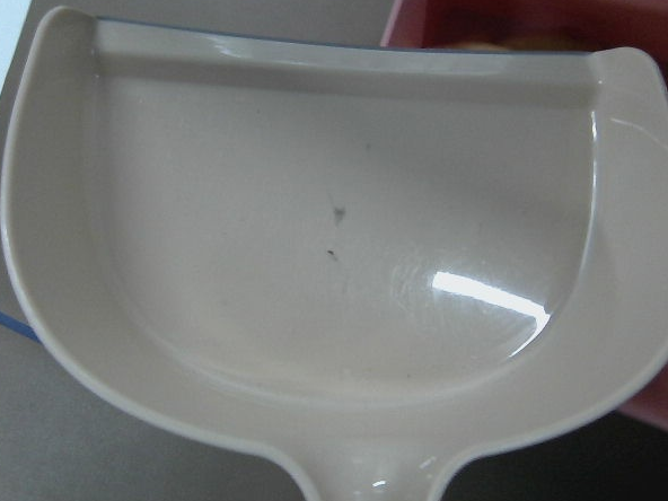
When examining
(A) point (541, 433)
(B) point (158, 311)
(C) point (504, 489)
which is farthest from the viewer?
(C) point (504, 489)

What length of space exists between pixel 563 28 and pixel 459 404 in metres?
0.310

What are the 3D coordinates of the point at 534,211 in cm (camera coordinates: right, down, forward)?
(8.6, -1.7, 22.7)

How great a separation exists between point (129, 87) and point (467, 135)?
5.94 inches

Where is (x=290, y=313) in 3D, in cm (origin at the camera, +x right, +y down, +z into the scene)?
(-1.8, 2.5, 21.3)

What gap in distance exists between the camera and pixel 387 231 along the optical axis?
0.224 m

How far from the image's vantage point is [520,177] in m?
0.230

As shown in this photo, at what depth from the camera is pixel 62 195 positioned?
0.205 meters

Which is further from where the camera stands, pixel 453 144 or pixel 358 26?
pixel 358 26

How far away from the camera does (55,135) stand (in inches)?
8.35

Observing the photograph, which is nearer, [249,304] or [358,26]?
[249,304]

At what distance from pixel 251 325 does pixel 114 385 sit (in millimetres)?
65

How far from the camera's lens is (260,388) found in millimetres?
195

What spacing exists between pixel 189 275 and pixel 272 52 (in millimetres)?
103

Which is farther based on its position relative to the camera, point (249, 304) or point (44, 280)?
point (249, 304)

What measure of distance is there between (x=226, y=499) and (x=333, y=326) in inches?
11.37

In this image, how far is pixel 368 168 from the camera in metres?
0.229

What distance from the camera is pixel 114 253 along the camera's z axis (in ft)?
0.697

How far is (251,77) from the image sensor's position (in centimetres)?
23.1

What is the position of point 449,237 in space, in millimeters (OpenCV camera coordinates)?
(49, -6, 224)

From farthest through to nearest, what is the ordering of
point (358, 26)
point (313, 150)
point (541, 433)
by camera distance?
1. point (358, 26)
2. point (313, 150)
3. point (541, 433)

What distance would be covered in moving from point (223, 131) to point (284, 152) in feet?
0.093

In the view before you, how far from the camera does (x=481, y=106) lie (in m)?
0.234
